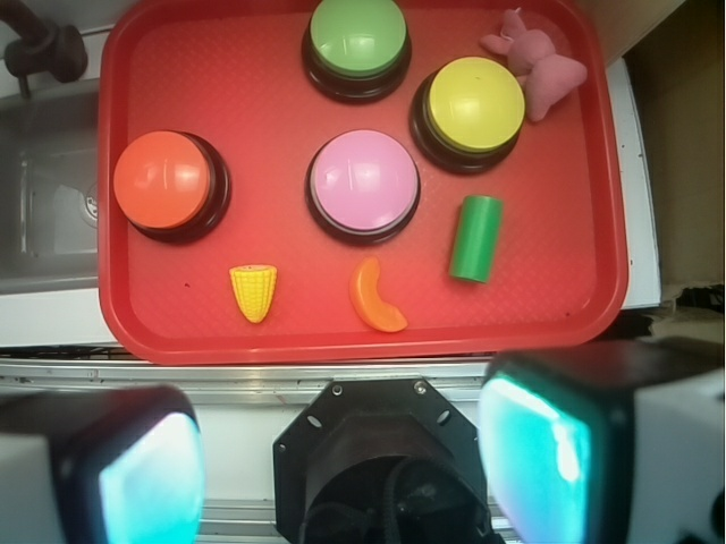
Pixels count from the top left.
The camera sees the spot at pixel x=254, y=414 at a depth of 0.283 m.
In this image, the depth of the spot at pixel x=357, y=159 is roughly 0.258 m.
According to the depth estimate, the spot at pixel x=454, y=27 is 0.300 m from the camera.
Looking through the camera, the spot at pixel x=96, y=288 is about 0.294 m away.
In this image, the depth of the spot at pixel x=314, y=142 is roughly 0.294 m.
